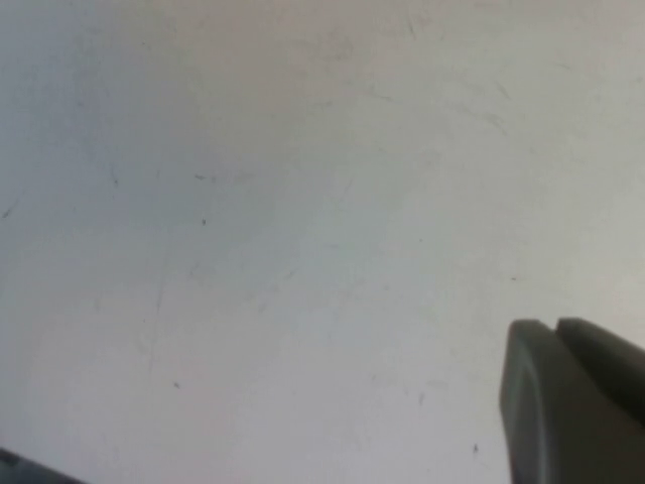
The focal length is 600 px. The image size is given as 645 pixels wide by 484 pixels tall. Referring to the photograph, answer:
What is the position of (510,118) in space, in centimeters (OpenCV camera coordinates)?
(9.5, -6.3, 29.6)

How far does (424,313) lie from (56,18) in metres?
0.245

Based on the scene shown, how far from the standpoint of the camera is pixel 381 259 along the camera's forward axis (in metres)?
0.307

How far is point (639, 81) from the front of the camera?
289 mm

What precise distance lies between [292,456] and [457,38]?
227mm

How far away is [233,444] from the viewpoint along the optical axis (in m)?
0.323

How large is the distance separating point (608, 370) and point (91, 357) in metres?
0.290

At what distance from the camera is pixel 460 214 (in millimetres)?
301

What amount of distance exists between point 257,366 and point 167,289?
6.2 cm

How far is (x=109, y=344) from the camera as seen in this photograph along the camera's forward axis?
32.7 cm

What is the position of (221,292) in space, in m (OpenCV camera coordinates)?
(-0.049, 0.023, 0.318)

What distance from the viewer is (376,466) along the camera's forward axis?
31.4 centimetres

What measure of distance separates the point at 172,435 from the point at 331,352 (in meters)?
0.097

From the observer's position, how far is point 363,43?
302 mm

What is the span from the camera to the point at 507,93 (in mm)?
295

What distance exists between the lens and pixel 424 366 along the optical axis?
1.011ft

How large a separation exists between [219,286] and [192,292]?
15 mm

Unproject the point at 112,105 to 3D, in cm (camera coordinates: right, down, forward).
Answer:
(-10.6, -7.5, 32.0)
